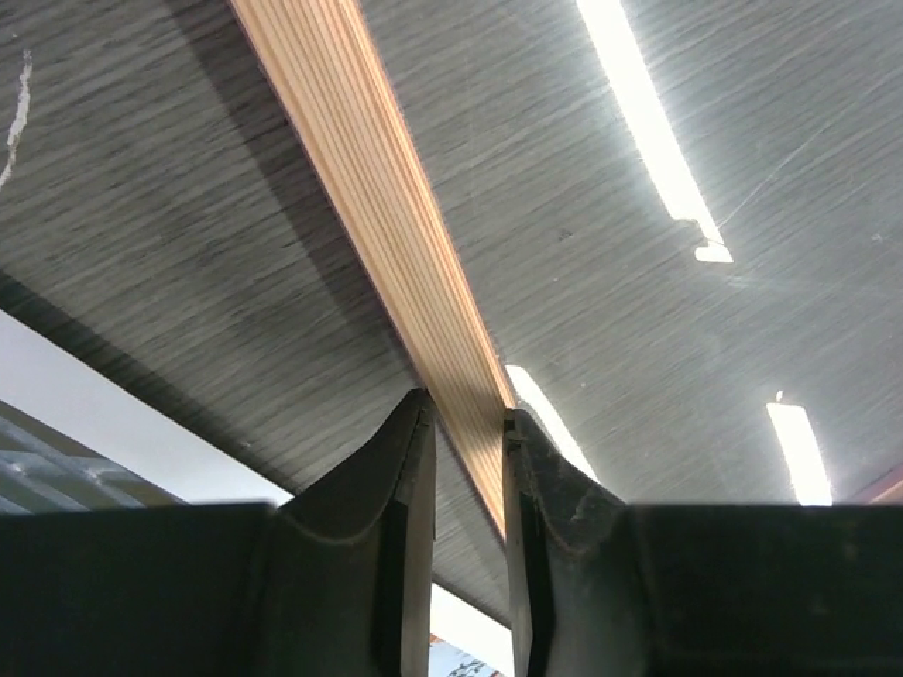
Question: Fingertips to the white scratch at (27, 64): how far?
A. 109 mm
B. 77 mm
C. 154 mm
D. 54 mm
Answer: A

